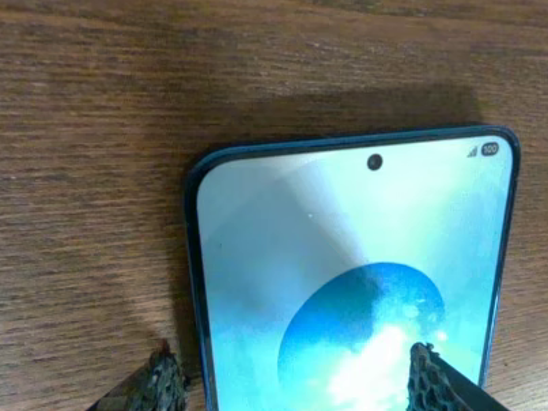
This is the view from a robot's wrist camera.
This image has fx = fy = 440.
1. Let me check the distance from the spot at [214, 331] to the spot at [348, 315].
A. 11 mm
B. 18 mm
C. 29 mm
C.
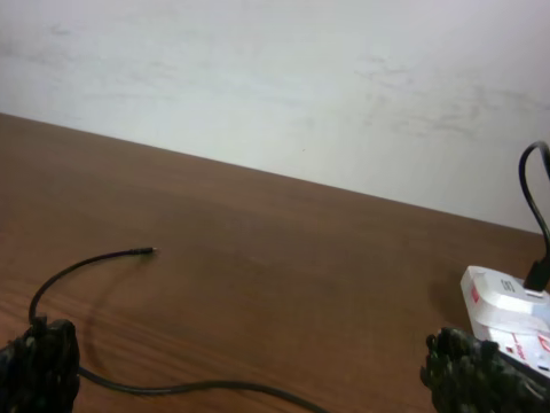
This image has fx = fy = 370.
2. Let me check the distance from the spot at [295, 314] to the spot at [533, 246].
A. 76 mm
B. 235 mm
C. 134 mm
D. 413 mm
D.
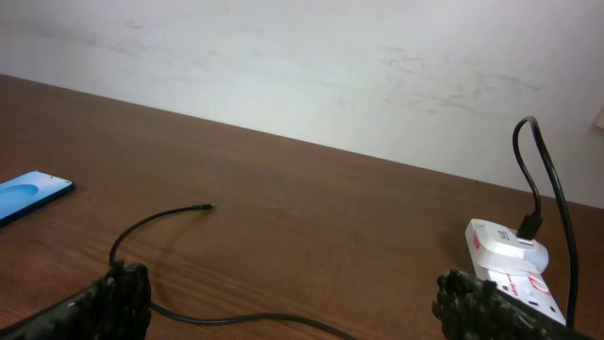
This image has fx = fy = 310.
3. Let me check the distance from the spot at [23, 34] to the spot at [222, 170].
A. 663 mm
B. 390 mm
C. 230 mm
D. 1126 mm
A.
